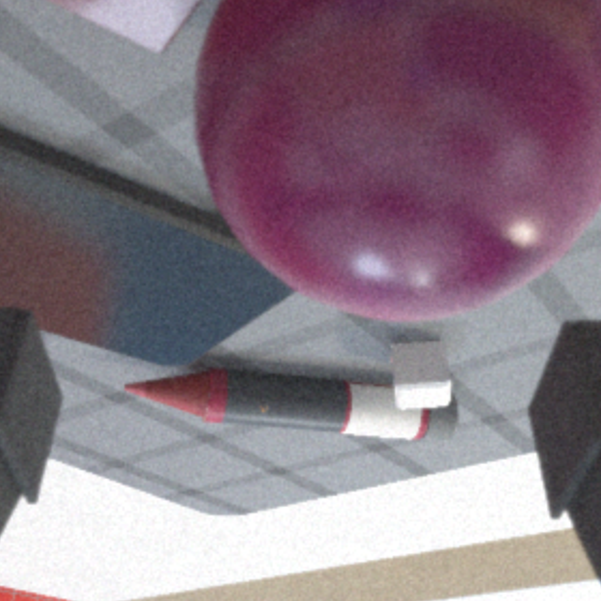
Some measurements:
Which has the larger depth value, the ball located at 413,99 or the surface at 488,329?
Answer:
The surface at 488,329.
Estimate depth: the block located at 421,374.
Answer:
0.263 m.
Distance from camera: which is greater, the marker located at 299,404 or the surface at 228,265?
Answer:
The marker located at 299,404.
